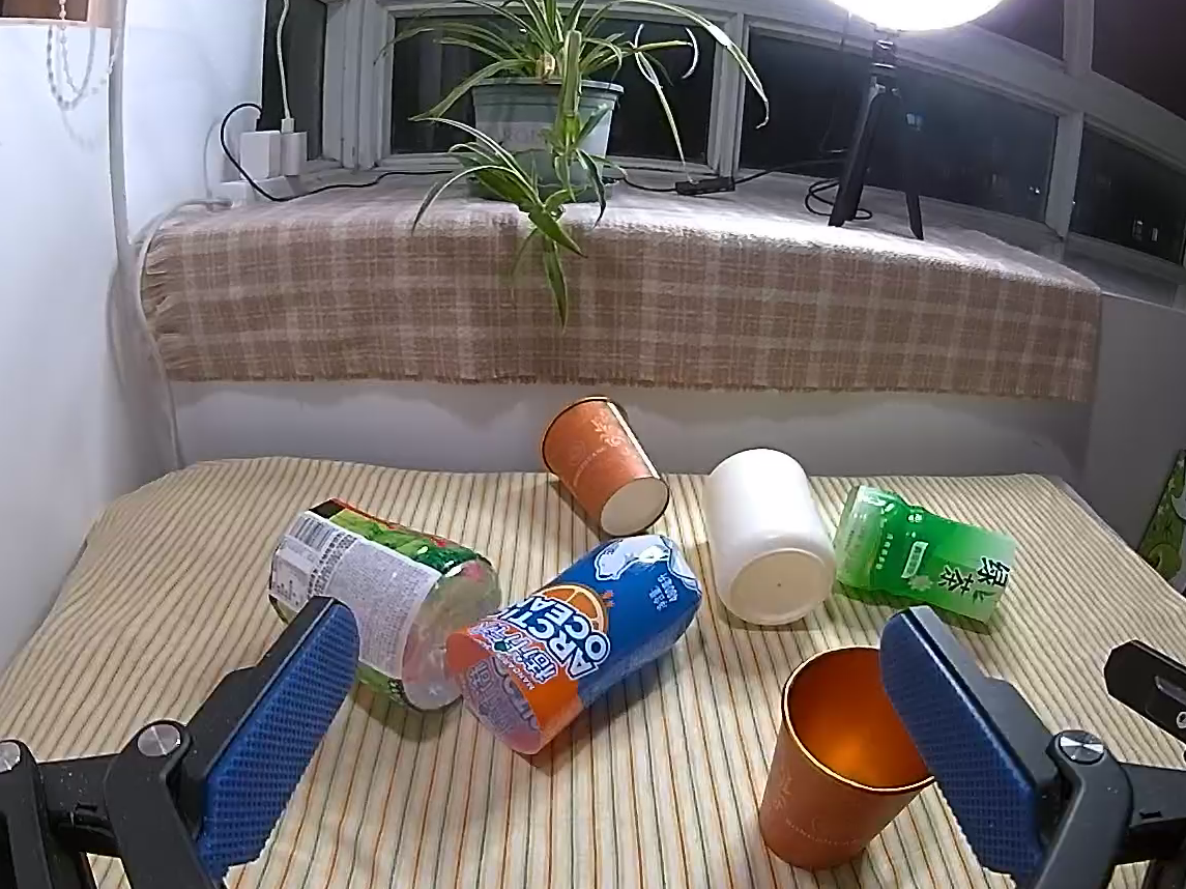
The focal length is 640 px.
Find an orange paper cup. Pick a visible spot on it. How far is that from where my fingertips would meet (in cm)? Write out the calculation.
Where the fingertips would meet: pixel (612, 594), depth ≈ 13.1 cm
Orange paper cup: pixel (590, 448), depth ≈ 42.8 cm
Forward = object depth − fingertip depth = 42.8 − 13.1 = 29.7 cm
Right of the fingertips ≈ -1.5 cm
Down from the fingertips ≈ -2.1 cm
Total distance = √(forward² + right² + down²) = √(29.7² + (-1.5)² + (-2.1)²) = 29.8 cm
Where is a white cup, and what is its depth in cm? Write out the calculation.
Location: (769, 541)
Edges: (709, 546), (825, 527)
Apparent size = √((825 − 709)² + (546 − 527)²) = 118 px
Physical size ≈ 6.7 cm
Depth = focal length × physical size / apparent size = 640 × 6.7 / 118 = 36.3 cm
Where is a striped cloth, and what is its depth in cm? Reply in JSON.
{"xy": [723, 293], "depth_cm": 48.8}
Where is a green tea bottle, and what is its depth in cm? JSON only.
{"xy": [901, 550], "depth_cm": 35.5}
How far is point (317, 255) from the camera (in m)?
0.446
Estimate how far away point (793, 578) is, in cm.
33.9
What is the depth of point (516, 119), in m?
0.523
